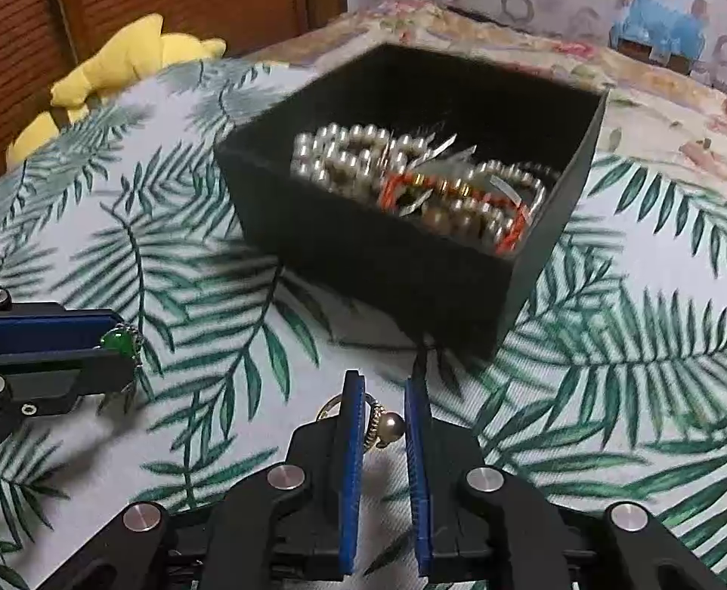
Quick one: depth of the stone seen at x=119, y=344 in mm? No need to be exact. Not visible? Then just say "n/a". Answer: 142 millimetres
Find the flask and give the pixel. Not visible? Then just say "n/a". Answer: n/a
The surface at x=257, y=568 and the surface at x=369, y=577: which is further from the camera? Answer: the surface at x=369, y=577
how far is the surface at x=674, y=63 from the bed seen at x=652, y=119 in real life
Answer in mm. No need to be exact. Not visible? Then just say "n/a". Answer: 832 millimetres
Point to a pearl. Not visible? Then just say "n/a". Answer: x=387, y=429
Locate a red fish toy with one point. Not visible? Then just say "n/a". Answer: n/a
